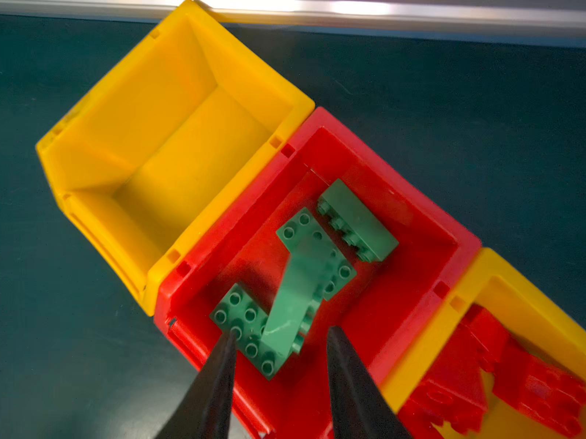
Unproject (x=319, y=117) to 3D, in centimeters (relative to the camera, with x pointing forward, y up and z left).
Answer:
(15.4, 6.0, -1.6)

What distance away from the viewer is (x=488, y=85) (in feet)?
0.812

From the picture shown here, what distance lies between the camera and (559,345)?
0.157m

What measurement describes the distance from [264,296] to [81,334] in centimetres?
16.4

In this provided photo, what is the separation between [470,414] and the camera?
0.160 metres

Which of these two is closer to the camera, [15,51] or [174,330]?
[174,330]

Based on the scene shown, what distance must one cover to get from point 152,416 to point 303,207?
0.664ft

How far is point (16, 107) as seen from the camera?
0.224 m

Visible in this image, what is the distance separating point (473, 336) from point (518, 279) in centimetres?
5.4

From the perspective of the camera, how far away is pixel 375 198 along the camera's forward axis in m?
0.175

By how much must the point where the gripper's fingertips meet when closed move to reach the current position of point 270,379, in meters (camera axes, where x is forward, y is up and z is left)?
(0.089, -0.064, 0.007)

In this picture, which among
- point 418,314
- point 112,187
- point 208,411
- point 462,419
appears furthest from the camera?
point 112,187

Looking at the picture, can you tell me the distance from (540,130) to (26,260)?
487 mm

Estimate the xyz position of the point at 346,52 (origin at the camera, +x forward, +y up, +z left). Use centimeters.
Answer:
(24.6, 15.8, -5.3)

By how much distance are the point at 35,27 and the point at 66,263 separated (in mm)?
251

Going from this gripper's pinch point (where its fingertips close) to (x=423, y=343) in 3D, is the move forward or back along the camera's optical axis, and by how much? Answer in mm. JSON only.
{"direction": "forward", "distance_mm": 43}

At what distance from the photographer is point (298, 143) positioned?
0.150 metres

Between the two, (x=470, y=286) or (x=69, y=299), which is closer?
(x=470, y=286)

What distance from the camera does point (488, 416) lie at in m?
0.205

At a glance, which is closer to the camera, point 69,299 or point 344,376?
point 344,376

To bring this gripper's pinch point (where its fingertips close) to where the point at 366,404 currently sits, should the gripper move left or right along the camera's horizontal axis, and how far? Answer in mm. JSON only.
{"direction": "right", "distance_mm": 27}

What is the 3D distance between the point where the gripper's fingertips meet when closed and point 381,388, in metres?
0.075

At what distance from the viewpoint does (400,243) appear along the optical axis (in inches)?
7.86

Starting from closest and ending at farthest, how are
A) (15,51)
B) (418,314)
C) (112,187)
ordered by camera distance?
(418,314)
(112,187)
(15,51)

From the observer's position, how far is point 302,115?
15.3cm

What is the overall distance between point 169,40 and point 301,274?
181 mm

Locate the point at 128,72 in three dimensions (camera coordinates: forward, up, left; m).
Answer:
(0.151, 0.093, 0.111)
